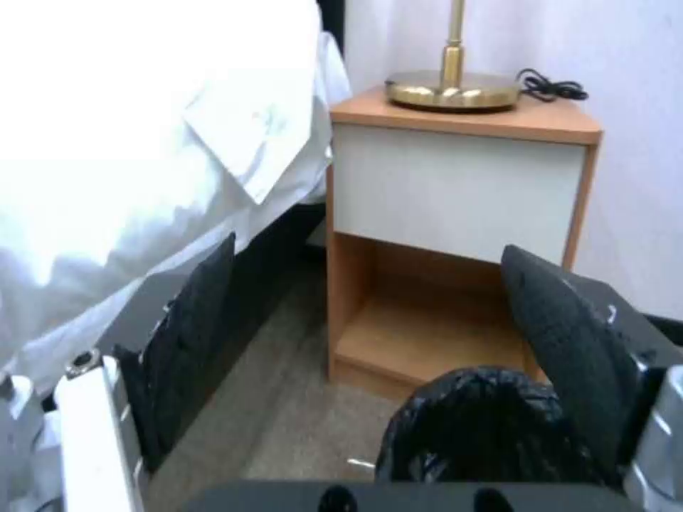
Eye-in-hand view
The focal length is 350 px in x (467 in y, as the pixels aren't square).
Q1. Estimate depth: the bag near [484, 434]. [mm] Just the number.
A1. 404

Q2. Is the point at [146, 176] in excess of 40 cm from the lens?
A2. no

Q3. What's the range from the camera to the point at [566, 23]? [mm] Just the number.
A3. 715

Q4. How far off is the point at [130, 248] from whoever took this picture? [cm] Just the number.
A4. 30.2

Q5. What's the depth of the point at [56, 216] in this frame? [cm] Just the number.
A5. 24.3

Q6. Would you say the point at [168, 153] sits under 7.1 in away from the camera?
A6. no

